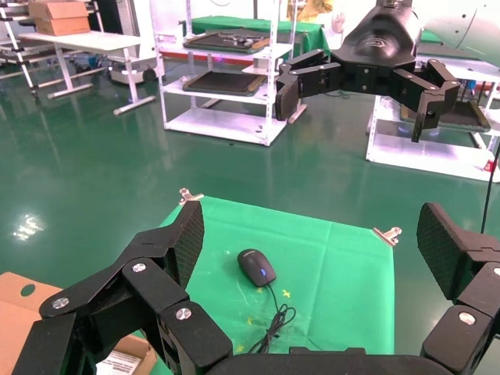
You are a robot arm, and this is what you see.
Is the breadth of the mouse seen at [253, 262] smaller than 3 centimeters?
no
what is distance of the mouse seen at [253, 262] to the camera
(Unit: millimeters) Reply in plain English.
The mouse seen at [253, 262] appears at a camera distance of 694 millimeters.
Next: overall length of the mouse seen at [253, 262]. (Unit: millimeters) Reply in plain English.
Tip to tip, the mouse seen at [253, 262] measures about 87 millimeters.
